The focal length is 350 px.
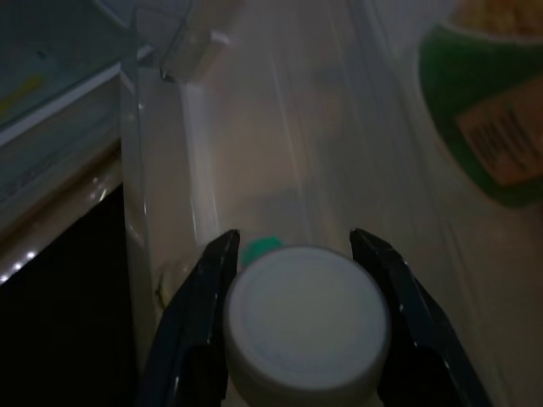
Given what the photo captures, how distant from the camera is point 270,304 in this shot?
74mm

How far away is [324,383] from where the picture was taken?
0.063 m

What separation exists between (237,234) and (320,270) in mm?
31

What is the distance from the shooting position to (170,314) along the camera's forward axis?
7.2cm

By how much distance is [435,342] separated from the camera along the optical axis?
0.214 ft

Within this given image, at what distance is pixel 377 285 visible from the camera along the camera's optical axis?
80mm

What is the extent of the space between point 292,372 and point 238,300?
0.018m

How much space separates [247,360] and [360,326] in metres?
0.024

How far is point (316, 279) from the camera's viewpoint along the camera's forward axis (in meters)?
0.079

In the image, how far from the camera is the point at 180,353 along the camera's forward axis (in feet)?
0.209

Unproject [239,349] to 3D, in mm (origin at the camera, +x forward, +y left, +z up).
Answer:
(68, 7, -29)

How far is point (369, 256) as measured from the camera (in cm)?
9.0

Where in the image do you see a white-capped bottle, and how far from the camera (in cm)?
(301, 318), 7.2 cm

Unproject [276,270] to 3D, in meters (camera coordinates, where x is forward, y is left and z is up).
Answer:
(0.080, -0.001, -0.015)
